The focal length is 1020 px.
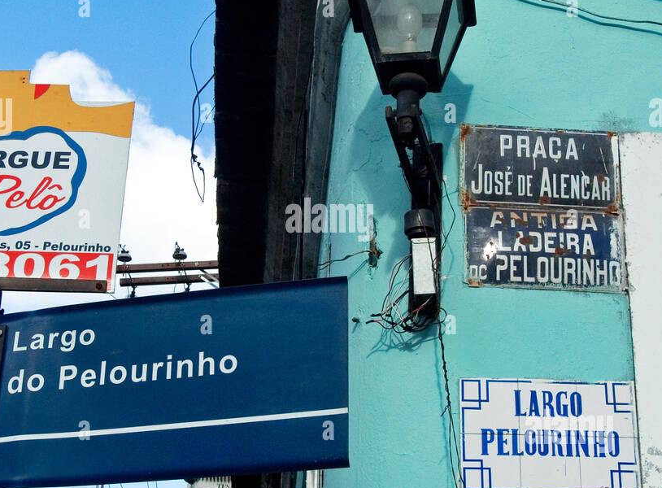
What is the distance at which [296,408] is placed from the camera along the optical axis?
2709 mm

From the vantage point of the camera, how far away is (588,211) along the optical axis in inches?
146

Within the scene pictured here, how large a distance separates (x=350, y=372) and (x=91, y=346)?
3.65 ft

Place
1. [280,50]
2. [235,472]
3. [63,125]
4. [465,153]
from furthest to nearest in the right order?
1. [280,50]
2. [465,153]
3. [63,125]
4. [235,472]

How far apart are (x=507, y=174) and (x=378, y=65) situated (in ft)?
2.40

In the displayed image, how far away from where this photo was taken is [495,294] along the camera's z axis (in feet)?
11.8

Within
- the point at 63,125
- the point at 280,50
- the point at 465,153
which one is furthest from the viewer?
the point at 280,50

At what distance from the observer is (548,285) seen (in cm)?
362

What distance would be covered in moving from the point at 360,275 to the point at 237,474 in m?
1.26

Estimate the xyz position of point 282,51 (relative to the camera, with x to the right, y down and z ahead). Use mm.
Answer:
(-262, -1041, 5514)

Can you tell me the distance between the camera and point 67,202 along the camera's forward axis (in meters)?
3.07

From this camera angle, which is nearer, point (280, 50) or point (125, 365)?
point (125, 365)

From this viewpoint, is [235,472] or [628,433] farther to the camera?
[628,433]

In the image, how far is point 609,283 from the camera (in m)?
3.63

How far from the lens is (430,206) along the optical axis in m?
3.61

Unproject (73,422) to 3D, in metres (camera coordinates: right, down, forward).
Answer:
(-0.71, 0.49, 2.79)

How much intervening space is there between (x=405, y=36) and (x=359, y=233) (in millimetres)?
846

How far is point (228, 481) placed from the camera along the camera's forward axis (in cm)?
1500

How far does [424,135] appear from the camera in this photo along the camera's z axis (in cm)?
333

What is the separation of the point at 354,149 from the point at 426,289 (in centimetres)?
81

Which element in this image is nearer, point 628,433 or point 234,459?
point 234,459

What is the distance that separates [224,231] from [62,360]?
441cm

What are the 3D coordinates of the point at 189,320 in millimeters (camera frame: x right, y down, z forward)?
(-406, 218, 2899)
